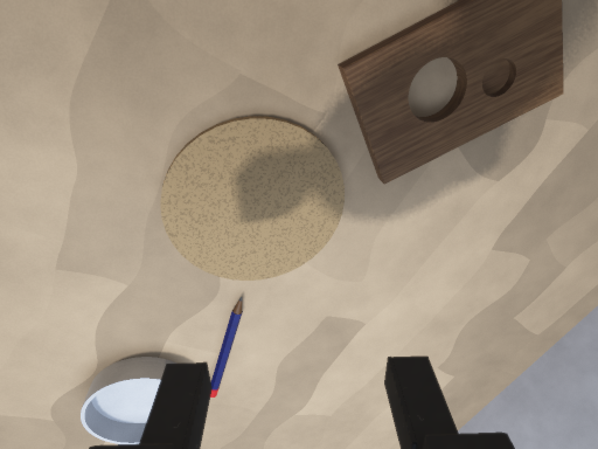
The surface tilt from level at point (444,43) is 0°.
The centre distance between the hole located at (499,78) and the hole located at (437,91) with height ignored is 3 cm.
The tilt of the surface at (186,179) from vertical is 90°.
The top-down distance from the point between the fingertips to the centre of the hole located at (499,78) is 15 cm.
